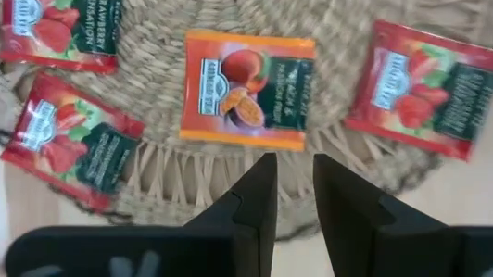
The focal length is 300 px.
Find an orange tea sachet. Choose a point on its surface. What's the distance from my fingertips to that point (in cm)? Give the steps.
Where the fingertips would meet: at (295, 162), depth ≈ 10.9 cm
Orange tea sachet: at (248, 71), depth ≈ 18.4 cm
Ahead = object depth - fingertip depth = 18.4 - 10.9 = 7.5 cm
Right of the fingertips ≈ -2.1 cm
Down from the fingertips ≈ -4.3 cm
Total distance = sqrt(ahead^2 + right^2 + down^2) = sqrt(7.5^2 + (-2.1)^2 + (-4.3)^2) = 8.9 cm
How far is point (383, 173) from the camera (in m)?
0.18
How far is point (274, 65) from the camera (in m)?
0.18
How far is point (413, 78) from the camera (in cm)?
17.9
